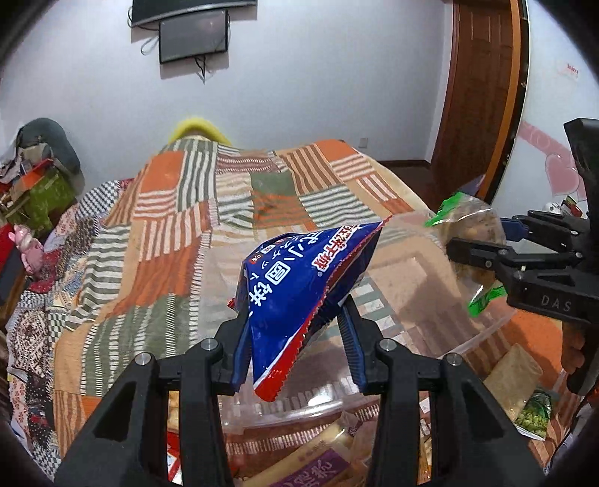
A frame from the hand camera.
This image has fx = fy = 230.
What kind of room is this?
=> It looks like a bedroom, with a bed under a patchwork cover.
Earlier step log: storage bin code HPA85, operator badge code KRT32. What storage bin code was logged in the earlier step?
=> HPA85
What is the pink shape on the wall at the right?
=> A heart decoration
I'm wondering how far the spot at (x=219, y=148) is from the blue biscuit bag at (x=295, y=285).
=> 73.2 cm.
Camera-to-spot at (x=274, y=303) range?
=> 9.3 cm.
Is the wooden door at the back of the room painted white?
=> No, the door is dark brown.
